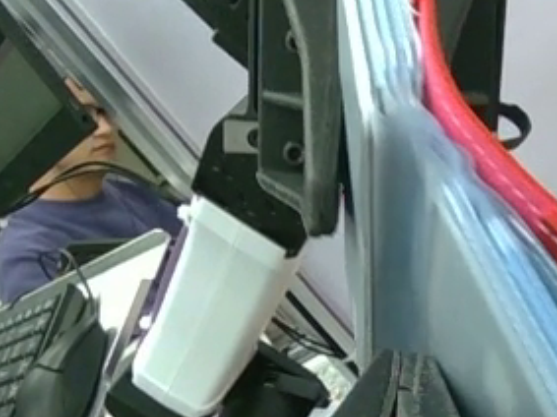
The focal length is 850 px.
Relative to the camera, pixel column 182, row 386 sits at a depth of 19.2 inches.
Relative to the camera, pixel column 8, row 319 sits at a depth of 30.4 inches.
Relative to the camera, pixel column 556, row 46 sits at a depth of 25.0 inches.
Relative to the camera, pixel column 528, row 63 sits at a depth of 25.6 inches.
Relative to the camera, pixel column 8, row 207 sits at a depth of 31.9 inches.
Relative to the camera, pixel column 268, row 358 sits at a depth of 20.8 inches.
